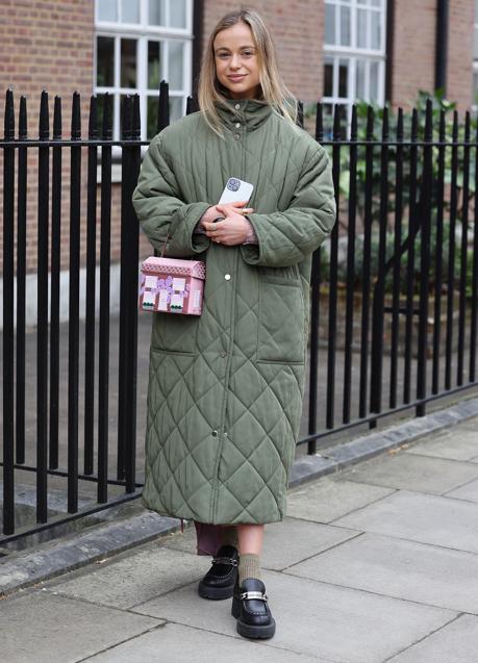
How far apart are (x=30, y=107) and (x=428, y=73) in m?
6.92

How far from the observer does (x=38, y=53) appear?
10.5 meters

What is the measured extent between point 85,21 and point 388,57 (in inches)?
211

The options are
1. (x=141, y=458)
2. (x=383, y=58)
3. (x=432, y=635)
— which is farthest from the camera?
(x=383, y=58)

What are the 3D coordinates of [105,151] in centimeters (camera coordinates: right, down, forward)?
(-50, -67, 499)

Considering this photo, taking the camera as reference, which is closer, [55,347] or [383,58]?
[55,347]

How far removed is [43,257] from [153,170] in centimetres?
56

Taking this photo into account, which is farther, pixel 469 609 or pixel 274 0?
pixel 274 0

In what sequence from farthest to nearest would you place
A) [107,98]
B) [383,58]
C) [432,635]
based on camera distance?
[383,58], [107,98], [432,635]

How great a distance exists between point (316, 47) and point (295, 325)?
1002 centimetres

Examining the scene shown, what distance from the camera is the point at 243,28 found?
167 inches

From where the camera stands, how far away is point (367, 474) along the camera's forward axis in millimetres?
6262

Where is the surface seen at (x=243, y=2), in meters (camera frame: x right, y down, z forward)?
(0.04, -3.14, 12.72)

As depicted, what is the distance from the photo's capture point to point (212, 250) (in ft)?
14.0

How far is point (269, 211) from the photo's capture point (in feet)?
14.1

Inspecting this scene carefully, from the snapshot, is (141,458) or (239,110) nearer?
(239,110)

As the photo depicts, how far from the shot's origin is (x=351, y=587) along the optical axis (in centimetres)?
463

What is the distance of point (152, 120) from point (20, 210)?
7538mm

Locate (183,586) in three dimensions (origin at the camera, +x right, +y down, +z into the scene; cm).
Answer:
(-19, 88, 461)

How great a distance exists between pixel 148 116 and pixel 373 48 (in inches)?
169

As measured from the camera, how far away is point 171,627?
4.20 meters

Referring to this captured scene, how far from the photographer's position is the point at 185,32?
39.8 feet

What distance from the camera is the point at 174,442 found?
171 inches
